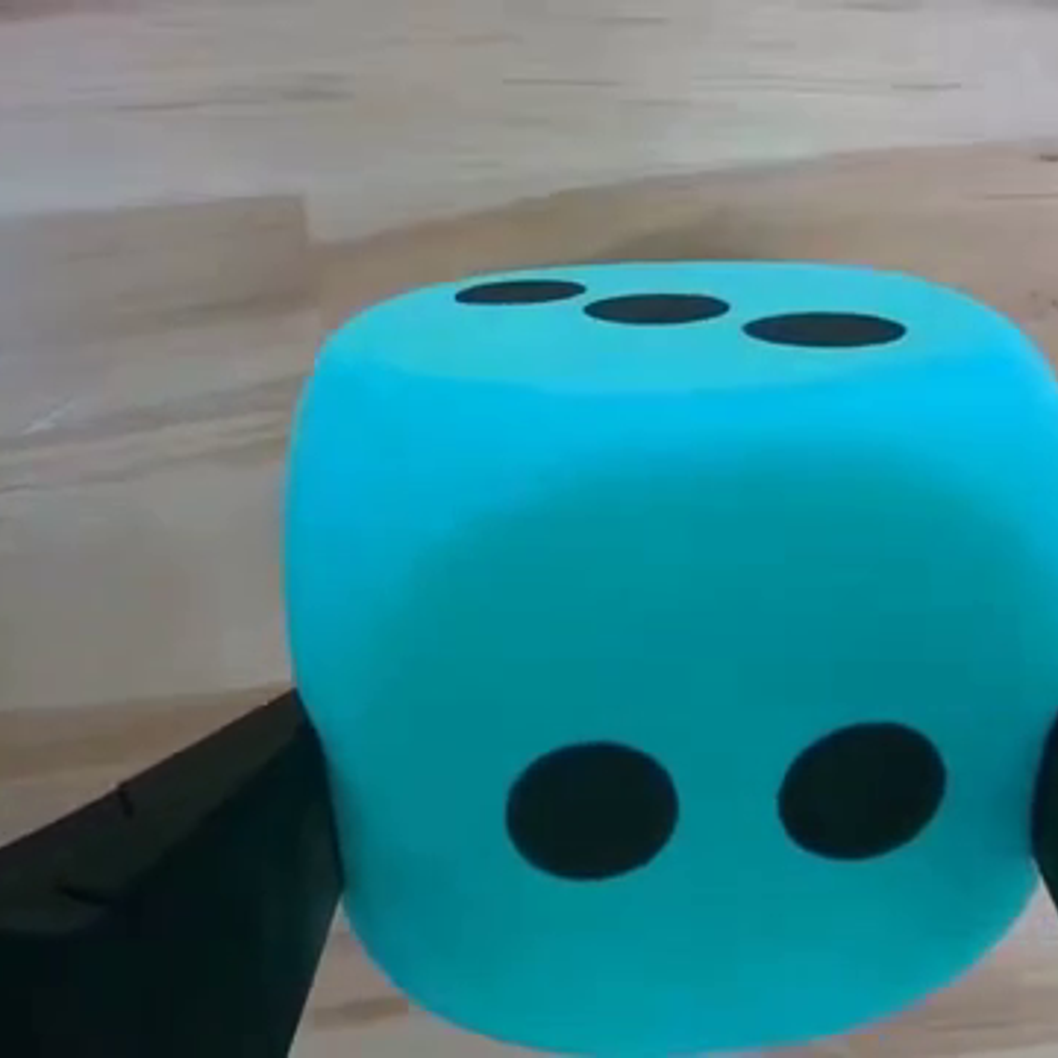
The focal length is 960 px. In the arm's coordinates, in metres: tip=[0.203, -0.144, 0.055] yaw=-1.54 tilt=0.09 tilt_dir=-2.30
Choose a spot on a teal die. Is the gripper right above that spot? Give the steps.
Teal die: pixel (683, 648)
Where the gripper would land: (693, 702)
Offset right in the picture ≈ -0.005 m
Offset up in the picture ≈ 0.020 m
Picture right, in the arm's axes = (cos(yaw), sin(yaw)) = (cos(-1.54), sin(-1.54)) = (0.031, -1.000)
Picture up, in the arm's axes = (-sin(yaw), cos(yaw)) = (1.000, 0.031)
Move = offset right · picture right + offset up · picture up = -0.005 · (0.031, -1.000) + 0.020 · (1.000, 0.031) = (0.020, 0.006) m
Goal = tip + move = (0.203, -0.144) + (0.020, 0.006) = (0.223, -0.138) m
Distance to move = √(0.020² + 0.006²) = 0.021 m
Lined up (within 0.02 m)? 0.021 ≥ 0.02, so no
